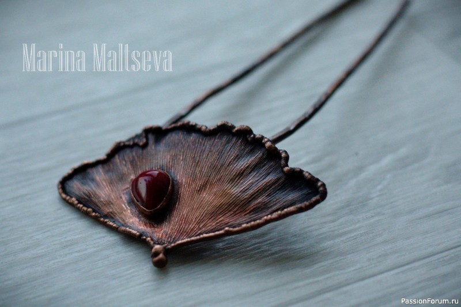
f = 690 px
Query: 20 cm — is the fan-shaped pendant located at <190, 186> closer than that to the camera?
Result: Yes.
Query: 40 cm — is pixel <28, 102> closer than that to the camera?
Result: Yes.
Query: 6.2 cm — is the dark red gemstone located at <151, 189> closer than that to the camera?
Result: No.
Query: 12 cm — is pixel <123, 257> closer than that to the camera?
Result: No.
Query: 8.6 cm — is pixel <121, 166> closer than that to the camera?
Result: No.
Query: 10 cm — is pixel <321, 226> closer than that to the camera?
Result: No.
